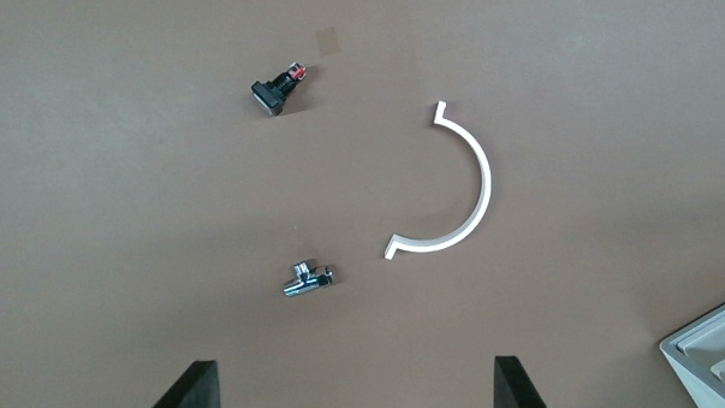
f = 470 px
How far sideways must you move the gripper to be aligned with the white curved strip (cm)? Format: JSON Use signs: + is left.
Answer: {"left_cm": -2.3}
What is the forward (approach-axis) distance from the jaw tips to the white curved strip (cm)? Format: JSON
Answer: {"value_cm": 38.5}
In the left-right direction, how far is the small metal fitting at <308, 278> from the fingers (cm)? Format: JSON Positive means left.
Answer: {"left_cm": 8.7}
